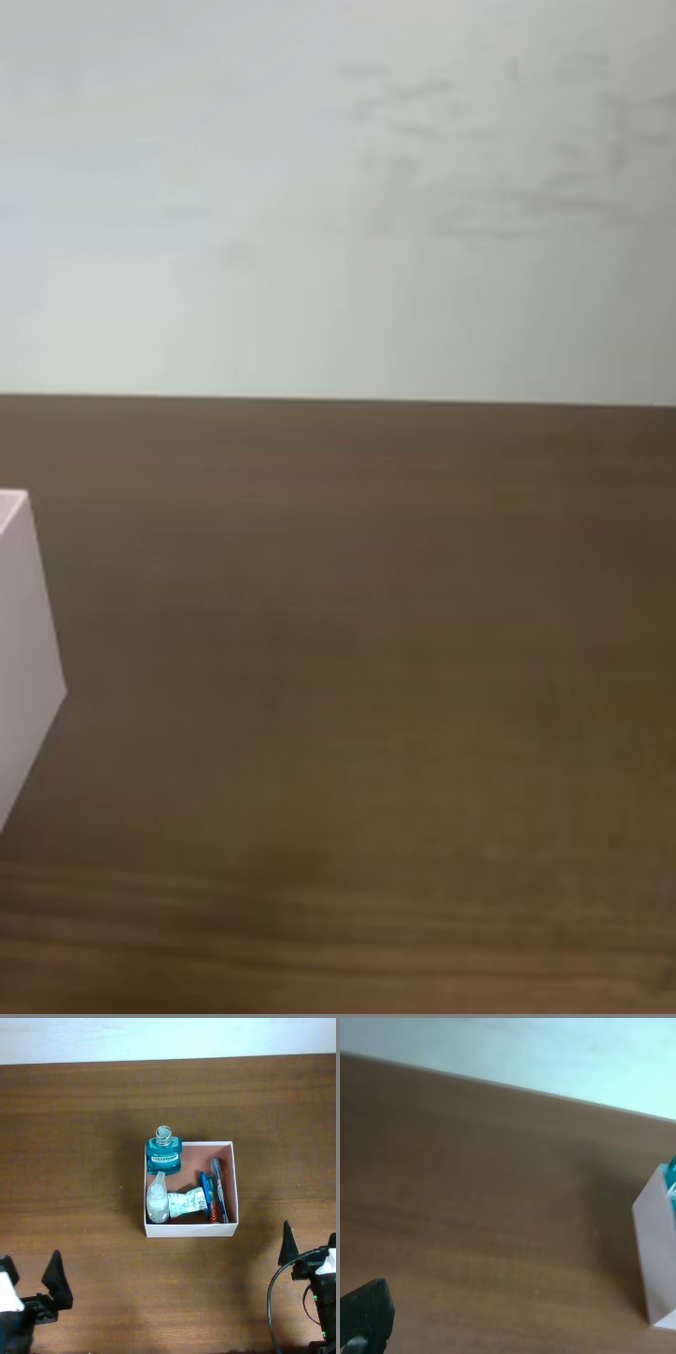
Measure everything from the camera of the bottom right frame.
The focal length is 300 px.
### Distance of the container at (652, 1251) from the gripper fingertips? Use a full sentence.
The separation between the fingertips and the container at (652, 1251) measures 330 mm.

